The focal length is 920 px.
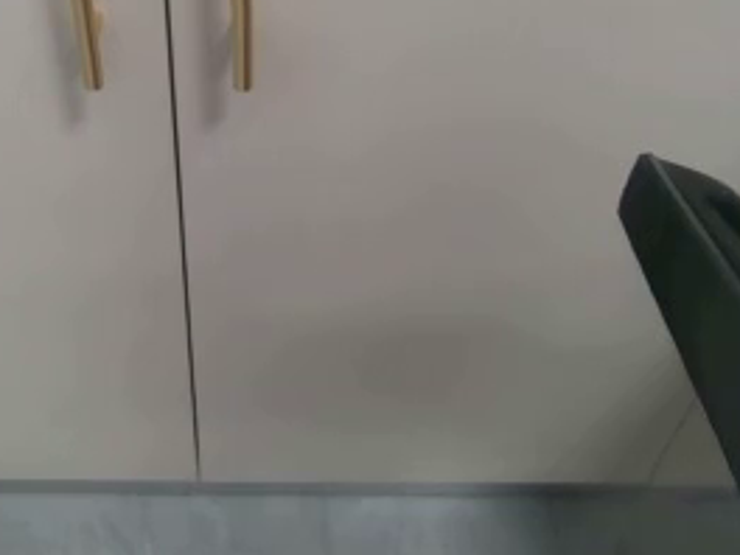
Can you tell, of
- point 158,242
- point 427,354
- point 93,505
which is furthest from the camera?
point 93,505

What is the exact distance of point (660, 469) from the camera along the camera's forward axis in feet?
2.703

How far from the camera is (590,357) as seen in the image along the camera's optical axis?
2.292 ft

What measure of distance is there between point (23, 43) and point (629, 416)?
543mm

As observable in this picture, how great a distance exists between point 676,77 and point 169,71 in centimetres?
27.3

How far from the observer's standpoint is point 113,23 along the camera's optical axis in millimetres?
443

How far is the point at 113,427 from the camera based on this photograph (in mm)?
711

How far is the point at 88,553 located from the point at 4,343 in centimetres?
29.6

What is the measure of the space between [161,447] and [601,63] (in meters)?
0.451

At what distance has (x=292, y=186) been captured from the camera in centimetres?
54.0

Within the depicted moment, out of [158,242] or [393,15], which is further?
[158,242]

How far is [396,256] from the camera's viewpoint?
0.597 m

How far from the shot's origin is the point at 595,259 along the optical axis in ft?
2.038

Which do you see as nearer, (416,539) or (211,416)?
(211,416)

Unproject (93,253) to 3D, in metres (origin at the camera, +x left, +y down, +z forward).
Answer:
(0.176, -0.015, 0.564)

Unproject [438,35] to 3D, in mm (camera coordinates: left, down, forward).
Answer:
(-33, -125, 475)

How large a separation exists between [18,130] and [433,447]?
0.435 meters

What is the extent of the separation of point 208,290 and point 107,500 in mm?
372

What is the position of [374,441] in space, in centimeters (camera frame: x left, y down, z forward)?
(0.0, 13.1, 75.6)

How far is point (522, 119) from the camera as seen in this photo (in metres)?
0.524

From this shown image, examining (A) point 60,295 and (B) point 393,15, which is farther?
(A) point 60,295

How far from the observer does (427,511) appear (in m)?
0.913

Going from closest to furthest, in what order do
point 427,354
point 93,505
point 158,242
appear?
point 158,242 < point 427,354 < point 93,505
